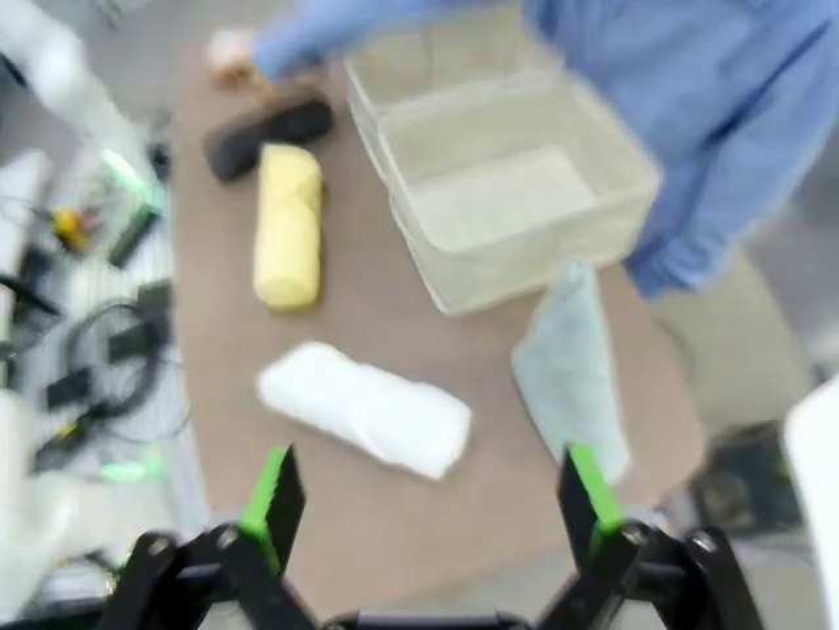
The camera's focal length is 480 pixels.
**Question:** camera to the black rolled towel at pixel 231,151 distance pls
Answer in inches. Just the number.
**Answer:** 25.6

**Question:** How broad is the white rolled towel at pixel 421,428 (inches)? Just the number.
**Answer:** 3.3

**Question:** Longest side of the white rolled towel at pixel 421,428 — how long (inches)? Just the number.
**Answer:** 8.9

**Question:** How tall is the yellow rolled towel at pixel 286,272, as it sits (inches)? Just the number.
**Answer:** 3.2

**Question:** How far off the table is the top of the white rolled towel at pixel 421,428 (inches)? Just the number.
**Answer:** 3.1

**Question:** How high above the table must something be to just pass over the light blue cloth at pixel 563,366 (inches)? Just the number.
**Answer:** 8.0

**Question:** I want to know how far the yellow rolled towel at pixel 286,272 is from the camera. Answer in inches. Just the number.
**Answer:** 21.0

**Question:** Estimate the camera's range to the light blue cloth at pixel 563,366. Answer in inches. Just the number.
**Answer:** 16.5

